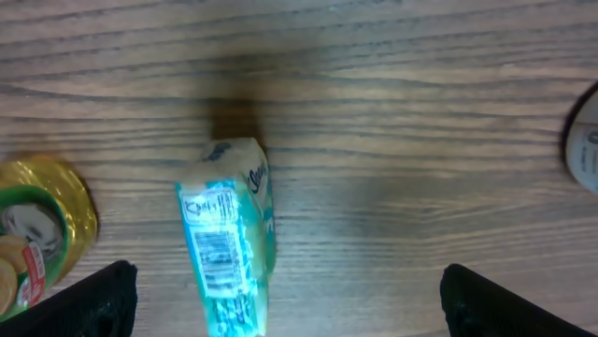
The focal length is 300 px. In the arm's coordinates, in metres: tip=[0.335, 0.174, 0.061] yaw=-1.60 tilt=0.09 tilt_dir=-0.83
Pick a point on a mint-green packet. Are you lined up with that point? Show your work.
Mint-green packet: pixel (225, 187)
Going straight down, the gripper lands at: (288, 188)
Error right in the picture ≈ -0.022 m
Error up in the picture ≈ 0.025 m
Picture right, in the arm's axes = (cos(yaw), sin(yaw)) = (cos(-1.60), sin(-1.60)) = (-0.029, -1.000)
Picture up, in the arm's axes = (-sin(yaw), cos(yaw)) = (1.000, -0.029)
Move = error right × picture right + error up × picture up = -0.022 × (-0.029, -1.000) + 0.025 × (1.000, -0.029) = (0.026, 0.021) m
Goal = tip + move = (0.335, 0.174) + (0.026, 0.021) = (0.361, 0.195) m
Distance to move = √(0.026² + 0.021²) = 0.033 m
Lined up (within 0.02 m)? 0.033 ≥ 0.02, so no
